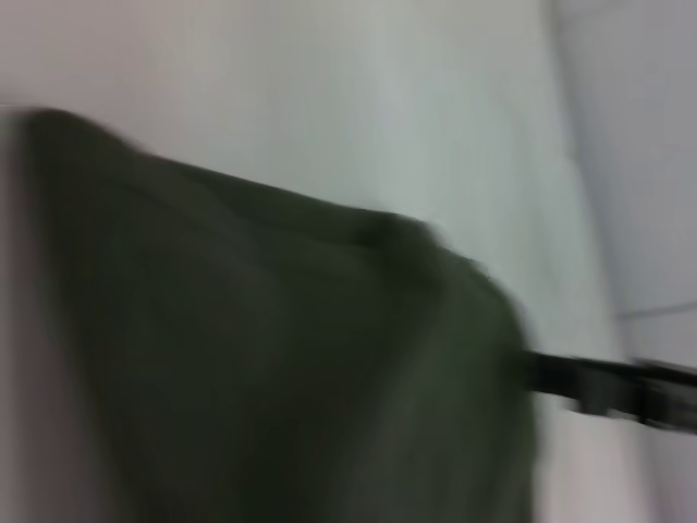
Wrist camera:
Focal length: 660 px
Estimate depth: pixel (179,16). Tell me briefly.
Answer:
Approximately 10.4 inches.
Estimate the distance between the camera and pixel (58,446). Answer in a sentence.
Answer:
The depth is 7.1 inches.
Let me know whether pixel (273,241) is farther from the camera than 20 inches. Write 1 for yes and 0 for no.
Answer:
0
